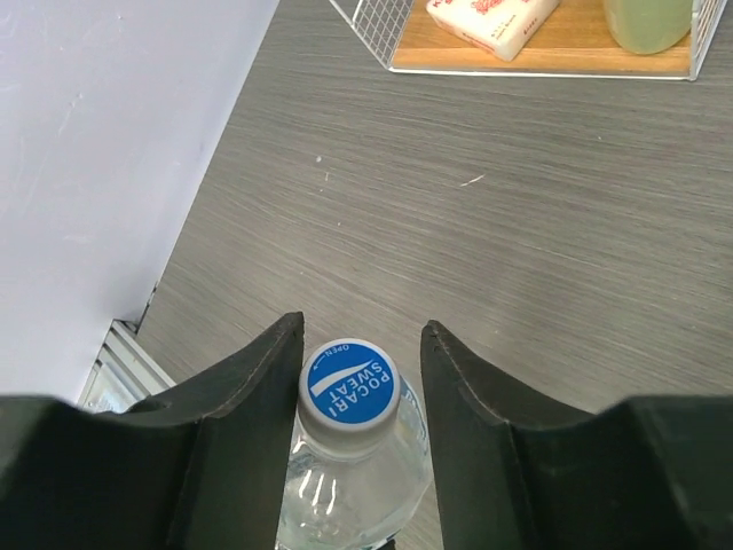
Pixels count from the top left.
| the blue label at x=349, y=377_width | 2.4cm |
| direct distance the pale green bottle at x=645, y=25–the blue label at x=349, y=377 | 35.7cm |
